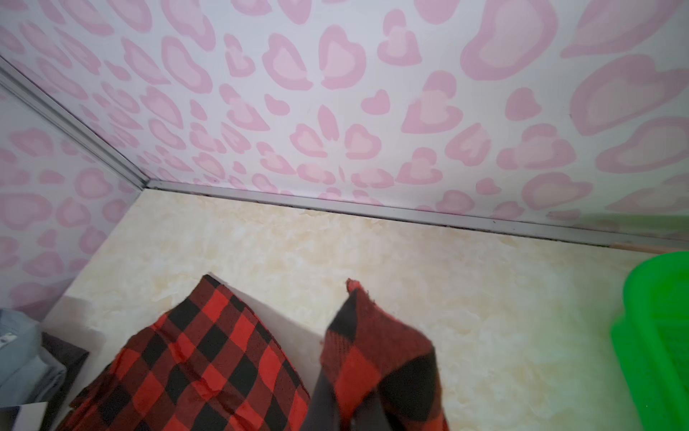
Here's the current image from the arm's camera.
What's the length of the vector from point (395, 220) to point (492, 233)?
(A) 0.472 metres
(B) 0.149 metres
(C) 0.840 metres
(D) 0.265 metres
B
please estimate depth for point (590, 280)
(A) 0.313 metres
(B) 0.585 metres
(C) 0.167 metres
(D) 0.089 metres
A
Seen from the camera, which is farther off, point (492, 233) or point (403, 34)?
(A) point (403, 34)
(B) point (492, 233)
B
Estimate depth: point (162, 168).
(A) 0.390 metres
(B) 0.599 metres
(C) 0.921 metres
B
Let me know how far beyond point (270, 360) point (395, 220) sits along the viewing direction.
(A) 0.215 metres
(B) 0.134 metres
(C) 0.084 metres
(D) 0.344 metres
C
